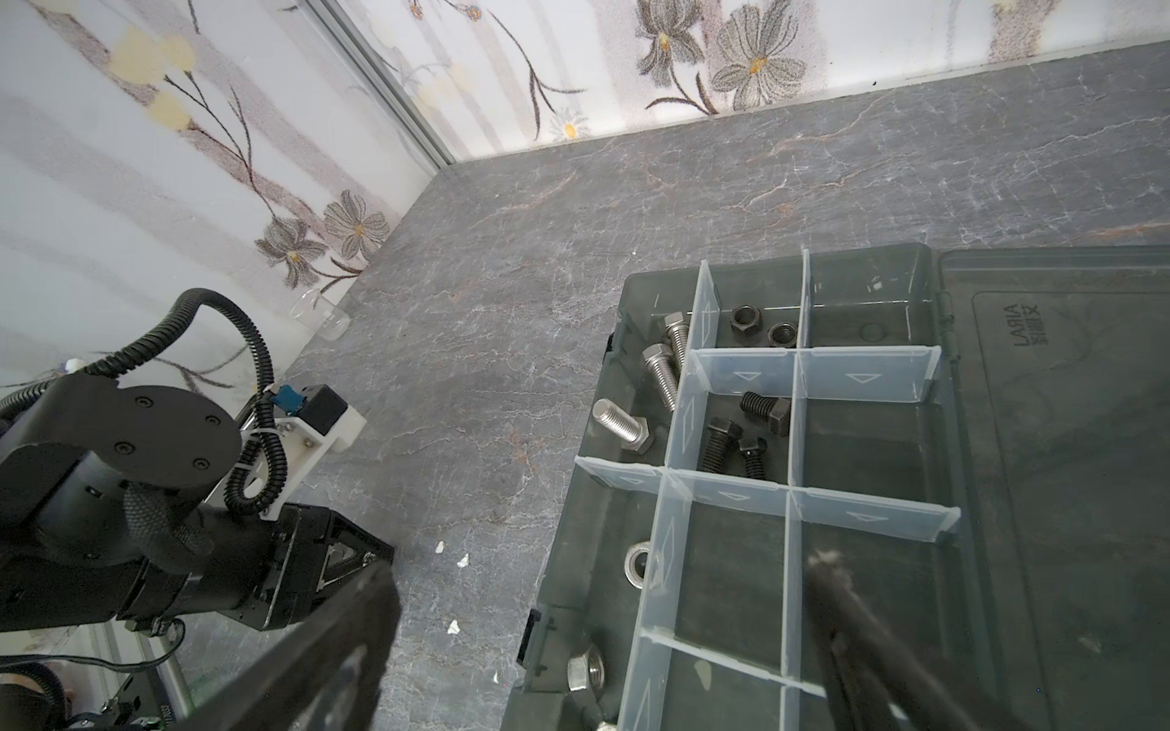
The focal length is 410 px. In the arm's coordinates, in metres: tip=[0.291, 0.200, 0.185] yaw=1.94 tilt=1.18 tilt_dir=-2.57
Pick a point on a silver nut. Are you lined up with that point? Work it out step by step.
Silver nut: pixel (587, 668)
Going straight down, the gripper lands at: (738, 656)
Gap right in the picture: about -0.077 m
Gap up in the picture: about -0.005 m
Picture right, in the arm's axes = (cos(yaw), sin(yaw)) = (cos(1.94), sin(1.94)) = (-0.361, 0.933)
Picture up, in the arm's axes = (-sin(yaw), cos(yaw)) = (-0.933, -0.361)
Move = gap right * picture right + gap up * picture up = -0.077 * (-0.361, 0.933) + (-0.005) * (-0.933, -0.361) = (0.032, -0.070) m
New position = tip + move = (0.291, 0.200) + (0.032, -0.070) = (0.323, 0.130) m
Length of the move = sqrt(0.032^2 + (-0.070)^2) = 0.077 m
Lined up (within 0.02 m)? 0.077 >= 0.02, so no
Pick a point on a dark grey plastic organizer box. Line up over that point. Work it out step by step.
Dark grey plastic organizer box: pixel (952, 354)
Going straight down, the gripper lands at: (738, 656)
Gap right in the picture: about 0.136 m
Gap up in the picture: about 0.110 m
Picture right, in the arm's axes = (cos(yaw), sin(yaw)) = (cos(1.94), sin(1.94)) = (-0.361, 0.933)
Picture up, in the arm's axes = (-sin(yaw), cos(yaw)) = (-0.933, -0.361)
Move = gap right * picture right + gap up * picture up = 0.136 * (-0.361, 0.933) + 0.110 * (-0.933, -0.361) = (-0.152, 0.087) m
New position = tip + move = (0.291, 0.200) + (-0.152, 0.087) = (0.139, 0.287) m
Length of the move = sqrt((-0.152)^2 + 0.087^2) = 0.175 m
Lined up before moving (within 0.02 m)? 0.175 >= 0.02, so no
